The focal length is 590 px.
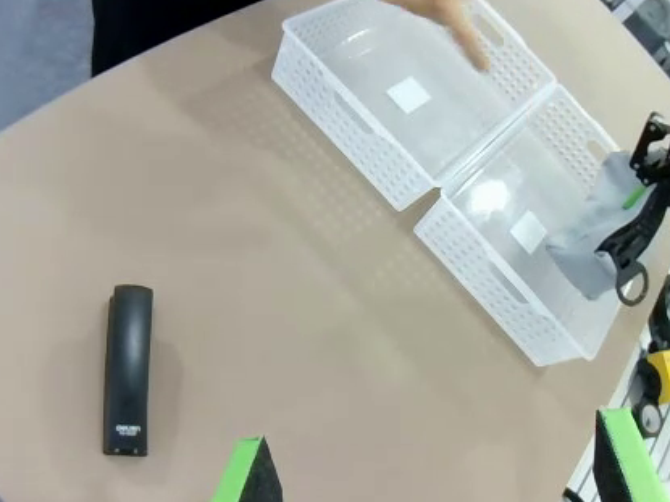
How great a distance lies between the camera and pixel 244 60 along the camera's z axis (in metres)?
0.578

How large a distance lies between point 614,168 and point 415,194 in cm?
21.9

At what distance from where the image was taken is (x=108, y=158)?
477mm

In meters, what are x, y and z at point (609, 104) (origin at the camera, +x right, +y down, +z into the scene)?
(0.430, -0.237, 0.836)

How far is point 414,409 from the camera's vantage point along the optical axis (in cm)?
49.3

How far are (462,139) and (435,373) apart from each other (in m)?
0.283

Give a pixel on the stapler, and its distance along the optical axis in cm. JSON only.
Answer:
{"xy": [128, 370], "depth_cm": 36.8}

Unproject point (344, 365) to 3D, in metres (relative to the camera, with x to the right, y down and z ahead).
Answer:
(0.008, 0.096, 0.486)

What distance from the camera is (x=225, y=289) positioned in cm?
47.3

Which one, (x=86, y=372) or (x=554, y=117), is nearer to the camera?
(x=86, y=372)

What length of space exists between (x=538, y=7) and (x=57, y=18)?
1451mm

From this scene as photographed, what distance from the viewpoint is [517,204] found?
64.9 cm

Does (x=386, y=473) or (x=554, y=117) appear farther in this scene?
(x=554, y=117)

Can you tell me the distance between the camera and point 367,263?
536mm

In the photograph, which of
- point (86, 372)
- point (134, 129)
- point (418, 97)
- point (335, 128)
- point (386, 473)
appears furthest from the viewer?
point (418, 97)

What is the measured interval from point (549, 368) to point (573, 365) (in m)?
0.038

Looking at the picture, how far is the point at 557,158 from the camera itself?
711 millimetres

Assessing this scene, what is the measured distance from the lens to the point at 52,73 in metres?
1.533
